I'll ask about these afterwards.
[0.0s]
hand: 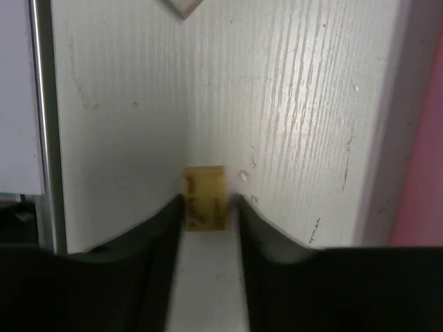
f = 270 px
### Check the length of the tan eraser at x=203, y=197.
3.4 centimeters

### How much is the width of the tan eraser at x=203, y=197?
2.2 centimeters

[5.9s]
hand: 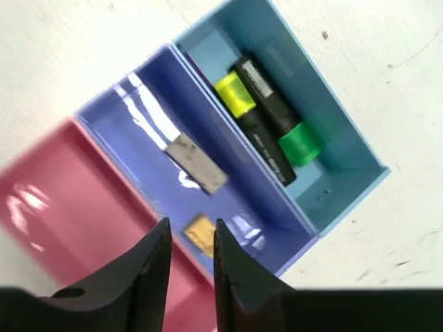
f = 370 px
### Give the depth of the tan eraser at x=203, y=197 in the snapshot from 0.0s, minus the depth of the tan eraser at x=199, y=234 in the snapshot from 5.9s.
-15.8 centimeters

